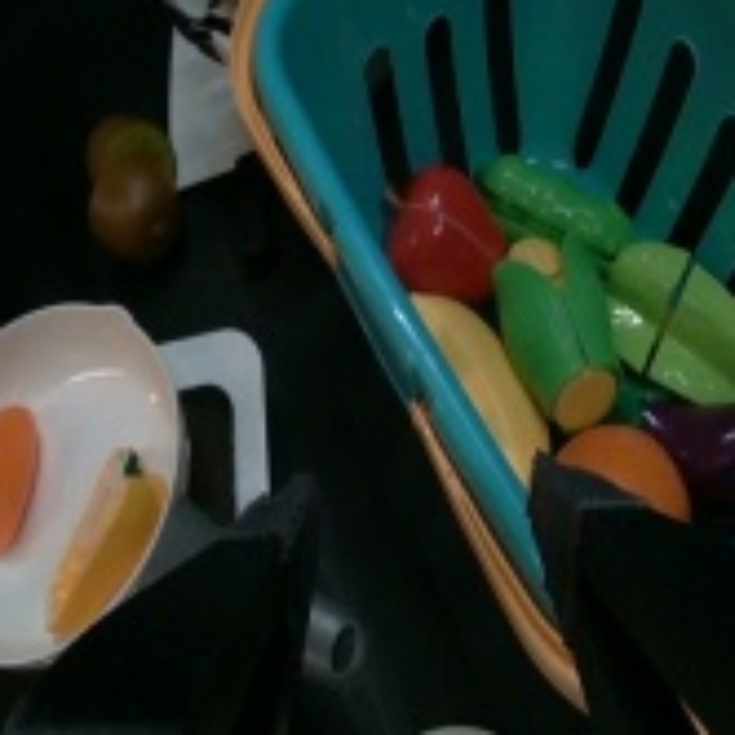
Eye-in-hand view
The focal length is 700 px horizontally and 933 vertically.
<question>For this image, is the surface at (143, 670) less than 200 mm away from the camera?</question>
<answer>Yep</answer>
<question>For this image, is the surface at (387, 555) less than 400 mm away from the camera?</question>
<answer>Yep</answer>
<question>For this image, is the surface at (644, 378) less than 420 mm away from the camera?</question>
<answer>Yep</answer>
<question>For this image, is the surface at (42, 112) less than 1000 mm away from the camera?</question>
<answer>Yep</answer>
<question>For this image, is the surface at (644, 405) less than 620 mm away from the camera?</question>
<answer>Yep</answer>
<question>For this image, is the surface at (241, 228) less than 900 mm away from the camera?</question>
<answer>Yep</answer>
